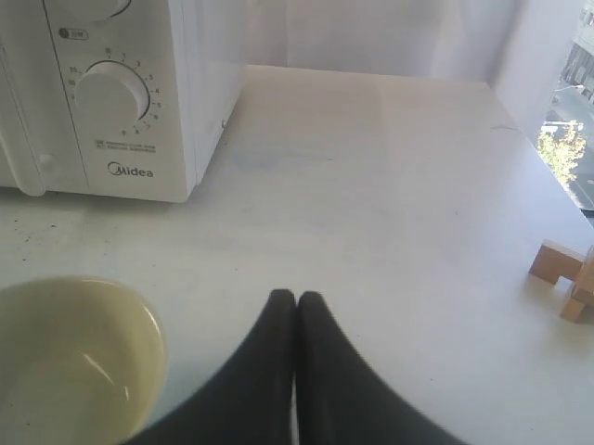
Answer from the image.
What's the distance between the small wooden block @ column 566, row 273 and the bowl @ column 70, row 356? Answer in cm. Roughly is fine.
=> 34 cm
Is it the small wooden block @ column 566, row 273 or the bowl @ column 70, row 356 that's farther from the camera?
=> the small wooden block
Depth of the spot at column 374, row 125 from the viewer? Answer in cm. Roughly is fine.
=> 56 cm
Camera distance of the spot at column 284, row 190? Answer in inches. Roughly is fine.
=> 17 in
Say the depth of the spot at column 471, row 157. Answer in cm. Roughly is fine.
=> 50 cm
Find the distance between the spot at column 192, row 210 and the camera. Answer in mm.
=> 406 mm
